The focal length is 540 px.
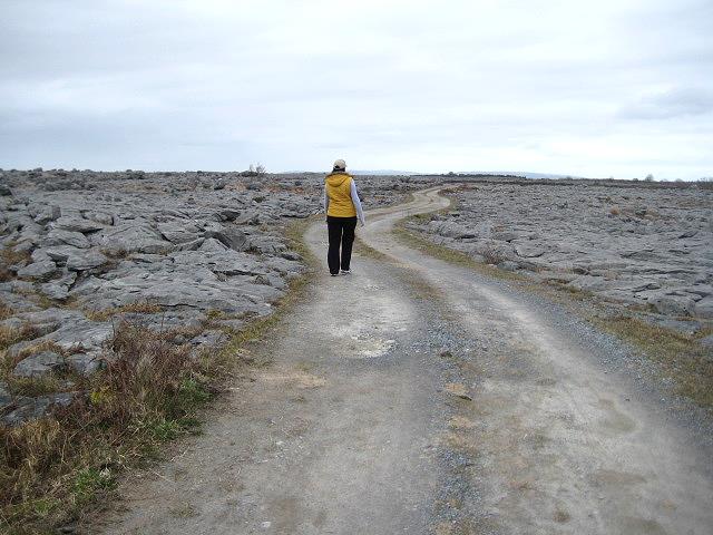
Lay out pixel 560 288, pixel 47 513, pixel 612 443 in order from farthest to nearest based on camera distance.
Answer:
pixel 560 288 → pixel 612 443 → pixel 47 513

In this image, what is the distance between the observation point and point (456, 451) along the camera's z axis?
620cm

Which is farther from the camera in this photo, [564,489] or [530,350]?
[530,350]

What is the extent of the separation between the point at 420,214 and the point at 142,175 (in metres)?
53.1

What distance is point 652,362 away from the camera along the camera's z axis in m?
9.06

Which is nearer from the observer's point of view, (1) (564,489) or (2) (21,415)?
(1) (564,489)

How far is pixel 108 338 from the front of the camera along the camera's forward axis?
351 inches

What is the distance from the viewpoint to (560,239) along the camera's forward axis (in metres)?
25.1

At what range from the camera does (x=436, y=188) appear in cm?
7194

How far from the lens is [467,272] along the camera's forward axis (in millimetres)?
17312

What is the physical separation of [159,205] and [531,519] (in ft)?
103

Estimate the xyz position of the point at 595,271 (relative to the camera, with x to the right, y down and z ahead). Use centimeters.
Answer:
(801, 13, 1798)

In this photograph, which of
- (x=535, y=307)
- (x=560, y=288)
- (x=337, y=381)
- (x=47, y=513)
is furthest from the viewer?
(x=560, y=288)

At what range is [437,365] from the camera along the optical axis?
879 cm

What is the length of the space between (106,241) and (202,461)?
15339 mm

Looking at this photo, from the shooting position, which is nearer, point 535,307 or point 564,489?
point 564,489

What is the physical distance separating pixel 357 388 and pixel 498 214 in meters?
33.4

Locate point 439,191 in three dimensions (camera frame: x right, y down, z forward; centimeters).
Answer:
(1033, -950, 6675)

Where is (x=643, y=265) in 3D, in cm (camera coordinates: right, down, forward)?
(996, -6, 1862)

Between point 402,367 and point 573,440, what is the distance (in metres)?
2.95

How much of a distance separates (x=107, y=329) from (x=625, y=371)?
882 centimetres

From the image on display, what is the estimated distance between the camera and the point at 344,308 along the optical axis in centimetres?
1223

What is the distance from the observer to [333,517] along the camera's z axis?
5.07 m
